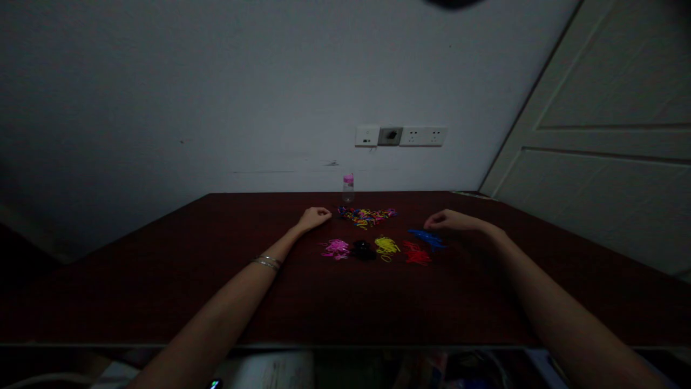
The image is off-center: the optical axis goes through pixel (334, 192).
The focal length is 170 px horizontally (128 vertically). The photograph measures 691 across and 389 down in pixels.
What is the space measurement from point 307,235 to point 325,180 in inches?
13.62

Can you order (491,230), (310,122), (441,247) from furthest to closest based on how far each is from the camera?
(310,122), (441,247), (491,230)

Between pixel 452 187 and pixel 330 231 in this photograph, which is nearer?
pixel 330 231

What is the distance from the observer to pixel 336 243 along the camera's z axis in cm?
40.3

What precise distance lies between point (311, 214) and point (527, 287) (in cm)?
42.7

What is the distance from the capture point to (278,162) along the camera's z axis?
67.8 cm

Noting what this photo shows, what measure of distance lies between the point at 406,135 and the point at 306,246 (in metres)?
0.604

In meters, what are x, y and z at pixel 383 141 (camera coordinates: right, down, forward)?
(0.184, -0.254, 0.631)

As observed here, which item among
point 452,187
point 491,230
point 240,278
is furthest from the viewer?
point 452,187

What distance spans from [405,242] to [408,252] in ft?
0.119

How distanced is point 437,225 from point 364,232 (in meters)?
0.178

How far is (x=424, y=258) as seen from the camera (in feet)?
1.163

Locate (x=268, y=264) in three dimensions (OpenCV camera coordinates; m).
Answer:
(-0.119, 0.173, 0.301)

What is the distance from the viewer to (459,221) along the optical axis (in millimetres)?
363

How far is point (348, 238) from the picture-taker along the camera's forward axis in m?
0.426

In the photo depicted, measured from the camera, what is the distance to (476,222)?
0.342 m

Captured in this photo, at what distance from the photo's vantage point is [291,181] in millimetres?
702

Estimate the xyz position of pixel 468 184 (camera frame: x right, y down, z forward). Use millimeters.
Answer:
(594, -47, 741)

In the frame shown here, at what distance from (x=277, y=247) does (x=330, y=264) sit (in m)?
0.123

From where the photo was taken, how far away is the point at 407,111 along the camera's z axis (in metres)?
0.586

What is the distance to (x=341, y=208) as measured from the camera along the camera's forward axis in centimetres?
58.1

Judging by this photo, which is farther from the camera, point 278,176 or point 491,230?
point 278,176
